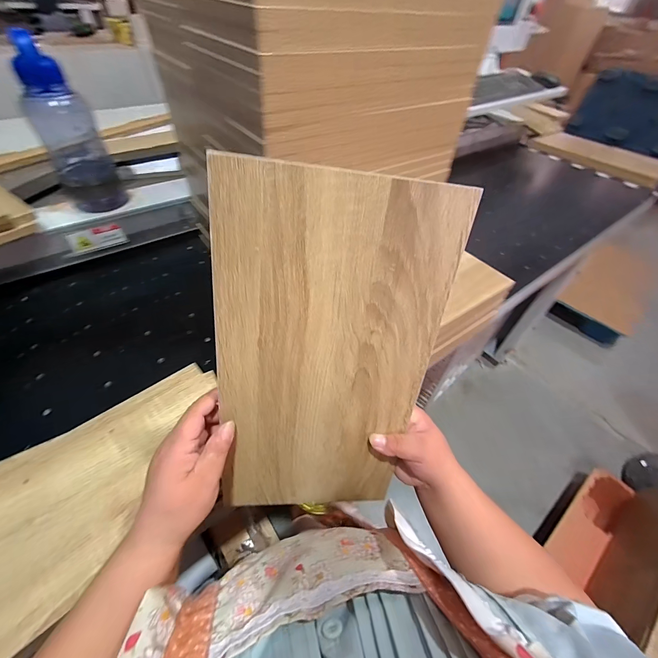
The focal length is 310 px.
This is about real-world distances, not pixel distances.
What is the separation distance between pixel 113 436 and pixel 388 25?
0.617m

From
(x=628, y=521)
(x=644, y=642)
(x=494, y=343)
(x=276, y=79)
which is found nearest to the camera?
(x=276, y=79)

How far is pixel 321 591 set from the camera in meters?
0.222

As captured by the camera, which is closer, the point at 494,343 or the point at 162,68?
the point at 162,68

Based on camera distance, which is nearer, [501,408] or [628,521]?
[628,521]

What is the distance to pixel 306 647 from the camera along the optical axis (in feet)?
0.645

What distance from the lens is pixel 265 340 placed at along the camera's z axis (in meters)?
0.274

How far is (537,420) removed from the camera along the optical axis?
5.425 ft

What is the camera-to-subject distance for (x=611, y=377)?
5.499 feet

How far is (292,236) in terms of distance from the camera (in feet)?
0.771

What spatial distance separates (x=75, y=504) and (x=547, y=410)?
195.4cm

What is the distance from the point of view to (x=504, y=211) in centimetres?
93.7

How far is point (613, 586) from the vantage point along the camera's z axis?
2.651 ft

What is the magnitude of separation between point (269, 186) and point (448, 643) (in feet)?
1.017

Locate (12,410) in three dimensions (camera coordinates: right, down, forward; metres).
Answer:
(-0.480, 0.124, 0.475)

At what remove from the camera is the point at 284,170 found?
0.702 feet

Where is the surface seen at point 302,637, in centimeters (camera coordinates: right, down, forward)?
(-1.7, 19.8, 20.2)

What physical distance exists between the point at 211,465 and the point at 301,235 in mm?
213

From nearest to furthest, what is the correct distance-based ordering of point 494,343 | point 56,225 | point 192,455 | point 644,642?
point 192,455
point 56,225
point 644,642
point 494,343

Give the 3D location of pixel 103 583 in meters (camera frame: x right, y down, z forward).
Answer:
(-0.174, 0.196, 0.242)

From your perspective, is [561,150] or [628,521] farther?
[561,150]

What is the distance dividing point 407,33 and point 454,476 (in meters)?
0.522

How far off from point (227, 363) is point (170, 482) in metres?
0.106
